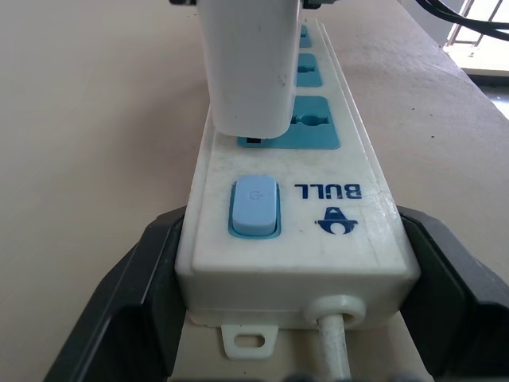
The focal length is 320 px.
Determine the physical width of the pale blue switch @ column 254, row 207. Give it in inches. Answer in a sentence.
The real-world width of the pale blue switch @ column 254, row 207 is close to 0.4 in.
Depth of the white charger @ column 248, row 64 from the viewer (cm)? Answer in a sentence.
The white charger @ column 248, row 64 is at a depth of 7.5 cm.
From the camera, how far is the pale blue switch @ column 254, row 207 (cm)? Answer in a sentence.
Measured from the camera, the pale blue switch @ column 254, row 207 is 7.9 cm away.
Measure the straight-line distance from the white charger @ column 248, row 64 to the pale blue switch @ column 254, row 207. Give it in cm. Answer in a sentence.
The distance of the white charger @ column 248, row 64 from the pale blue switch @ column 254, row 207 is about 3.5 cm.
